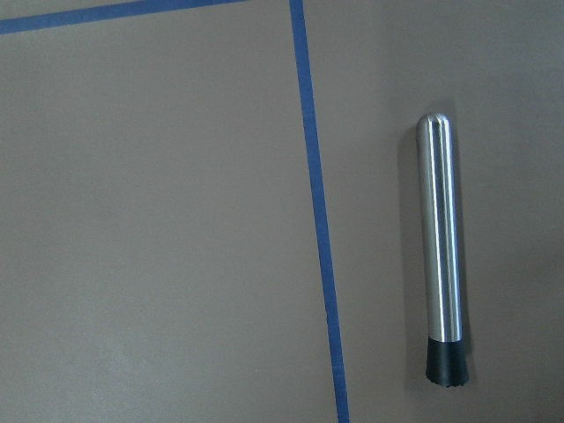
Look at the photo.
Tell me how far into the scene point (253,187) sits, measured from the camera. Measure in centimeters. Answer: 32.1 centimetres
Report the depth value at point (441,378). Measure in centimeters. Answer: 32.1 centimetres
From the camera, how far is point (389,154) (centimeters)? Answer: 31.9 centimetres
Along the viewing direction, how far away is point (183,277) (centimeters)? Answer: 33.0 centimetres
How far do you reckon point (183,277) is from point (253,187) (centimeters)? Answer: 9.2 centimetres
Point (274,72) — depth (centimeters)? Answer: 31.0 centimetres
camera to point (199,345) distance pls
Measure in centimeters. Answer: 33.7 centimetres
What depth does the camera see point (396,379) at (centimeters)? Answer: 34.4 centimetres
